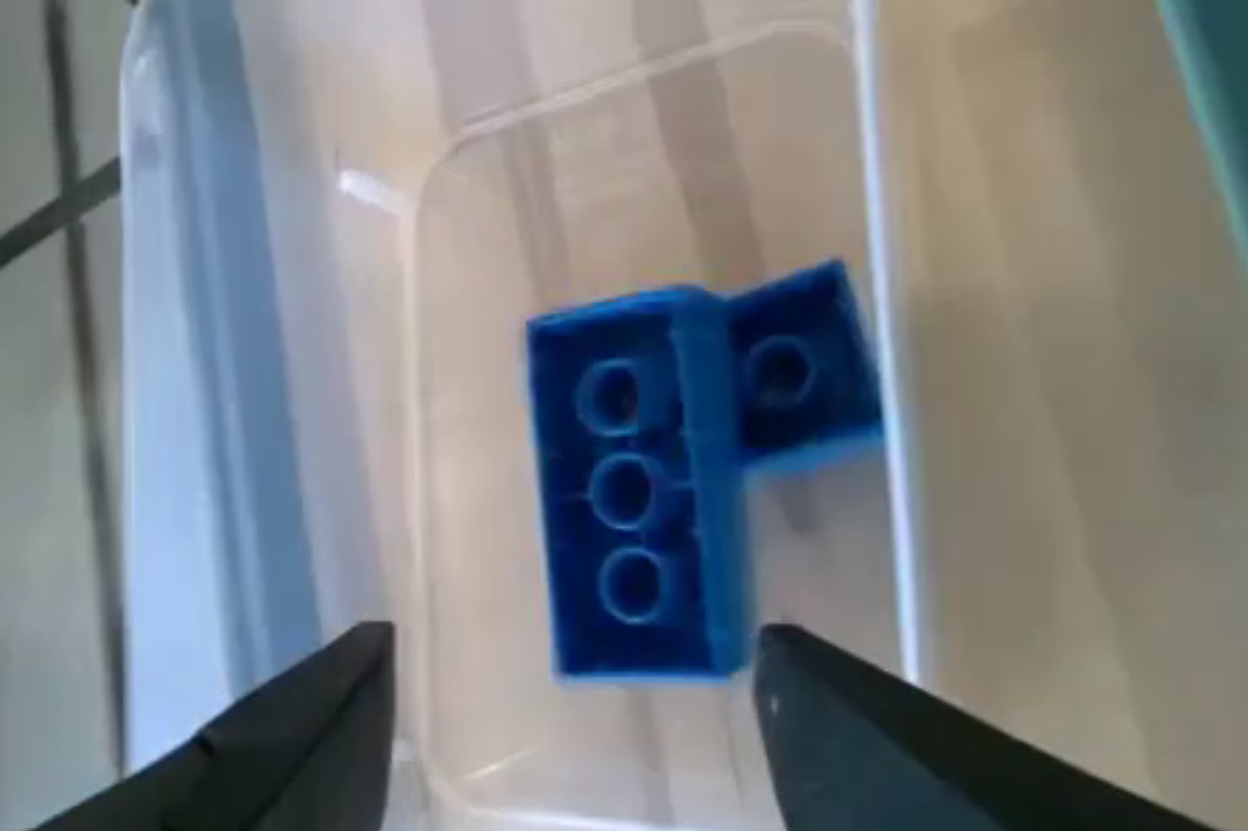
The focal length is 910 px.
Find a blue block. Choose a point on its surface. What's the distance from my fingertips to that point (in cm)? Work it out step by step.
Where the fingertips would meet: pixel (594, 670), depth ≈ 11.0 cm
Blue block: pixel (675, 558), depth ≈ 15.1 cm
Forward = object depth − fingertip depth = 15.1 − 11.0 = 4.1 cm
Right of the fingertips ≈ 1.7 cm
Down from the fingertips ≈ -1.1 cm
Distance = √(forward² + right² + down²) = √(4.1² + 1.7² + (-1.1)²) = 4.6 cm
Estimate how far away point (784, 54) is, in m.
0.189
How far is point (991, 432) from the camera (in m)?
0.166
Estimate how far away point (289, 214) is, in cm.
21.8
